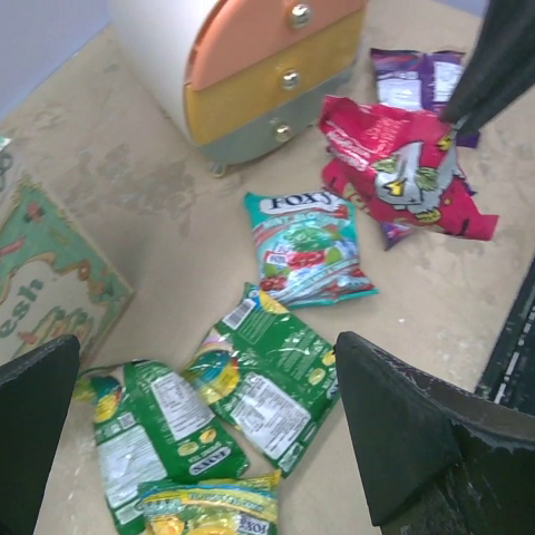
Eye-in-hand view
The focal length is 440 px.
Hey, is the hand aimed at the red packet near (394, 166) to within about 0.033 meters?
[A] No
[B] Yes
A
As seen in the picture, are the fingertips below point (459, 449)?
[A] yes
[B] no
B
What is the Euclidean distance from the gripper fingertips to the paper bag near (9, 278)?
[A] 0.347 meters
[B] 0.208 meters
B
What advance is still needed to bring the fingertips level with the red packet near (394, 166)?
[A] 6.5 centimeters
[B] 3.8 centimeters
A
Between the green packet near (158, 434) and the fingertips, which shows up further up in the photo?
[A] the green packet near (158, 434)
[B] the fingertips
B
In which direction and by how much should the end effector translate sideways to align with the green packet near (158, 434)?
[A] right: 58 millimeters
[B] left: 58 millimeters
B
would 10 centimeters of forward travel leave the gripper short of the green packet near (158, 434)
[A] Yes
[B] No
B
